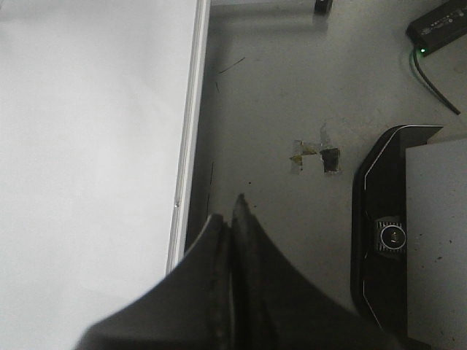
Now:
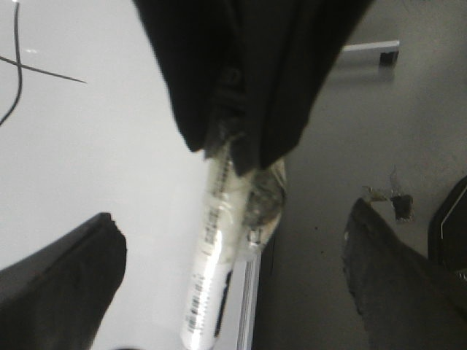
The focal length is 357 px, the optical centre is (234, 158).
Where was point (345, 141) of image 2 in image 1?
[279, 94]
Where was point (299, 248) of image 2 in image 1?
[232, 202]
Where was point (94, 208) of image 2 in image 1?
out of view
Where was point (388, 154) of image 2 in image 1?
[319, 107]
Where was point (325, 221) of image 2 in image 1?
[257, 175]
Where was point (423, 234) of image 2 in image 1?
[348, 185]
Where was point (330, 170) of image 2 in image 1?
[263, 124]
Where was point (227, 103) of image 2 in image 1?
moved
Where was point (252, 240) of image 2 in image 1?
moved
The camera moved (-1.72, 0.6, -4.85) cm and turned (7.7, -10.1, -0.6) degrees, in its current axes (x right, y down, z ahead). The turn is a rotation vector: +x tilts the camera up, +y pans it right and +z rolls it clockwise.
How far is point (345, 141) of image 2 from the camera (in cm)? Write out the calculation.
Same point in image 1: (279, 94)
Lens distortion: small
Without the rotation = (279, 94) rotated by (-7.7, 10.1, 0.6) degrees = (344, 142)
Parallax in x = 344 − 345 = -1 px, too small to triangulate
Estimated depth ≈ 108.5 cm
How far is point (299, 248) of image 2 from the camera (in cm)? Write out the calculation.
Same point in image 1: (232, 202)
Lens distortion: small
Without the rotation = (232, 202) rotated by (-7.7, 10.1, 0.6) degrees = (296, 253)
Parallax in y = 253 − 248 = 5 px, too small to triangulate
Estimated depth ≈ 102.9 cm
